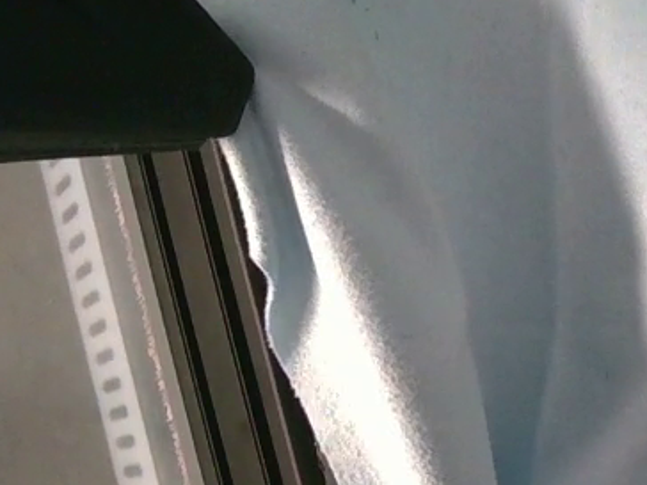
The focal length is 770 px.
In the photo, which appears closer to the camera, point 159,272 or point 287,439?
point 287,439

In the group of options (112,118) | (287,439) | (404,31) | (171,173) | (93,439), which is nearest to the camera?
(112,118)

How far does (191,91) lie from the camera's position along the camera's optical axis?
0.10 m

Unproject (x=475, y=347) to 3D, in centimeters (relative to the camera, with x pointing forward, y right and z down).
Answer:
(12.6, 2.5, 1.7)

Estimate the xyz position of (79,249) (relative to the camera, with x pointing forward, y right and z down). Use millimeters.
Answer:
(307, -88, 4)

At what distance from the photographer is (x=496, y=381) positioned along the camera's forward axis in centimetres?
12.6

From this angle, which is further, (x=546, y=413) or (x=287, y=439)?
(x=287, y=439)

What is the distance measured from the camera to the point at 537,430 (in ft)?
0.42

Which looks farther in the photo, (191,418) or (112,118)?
(191,418)

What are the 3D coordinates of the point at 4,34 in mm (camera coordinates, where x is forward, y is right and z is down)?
(83, -30, -20)

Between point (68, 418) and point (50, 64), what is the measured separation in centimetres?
28.3

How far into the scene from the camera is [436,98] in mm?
123

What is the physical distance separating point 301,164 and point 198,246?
0.13 m

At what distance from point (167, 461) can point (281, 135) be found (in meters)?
0.18

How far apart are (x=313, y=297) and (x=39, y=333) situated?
0.27m

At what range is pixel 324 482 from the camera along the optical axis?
199 mm

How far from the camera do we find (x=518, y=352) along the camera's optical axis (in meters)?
0.13

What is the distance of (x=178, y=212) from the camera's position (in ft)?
0.81

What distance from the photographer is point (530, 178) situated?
0.408ft

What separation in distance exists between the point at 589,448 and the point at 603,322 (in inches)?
0.91

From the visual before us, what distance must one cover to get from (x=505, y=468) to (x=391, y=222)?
0.164 feet

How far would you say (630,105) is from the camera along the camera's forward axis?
0.377ft

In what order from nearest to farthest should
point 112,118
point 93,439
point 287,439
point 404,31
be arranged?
point 112,118 → point 404,31 → point 287,439 → point 93,439
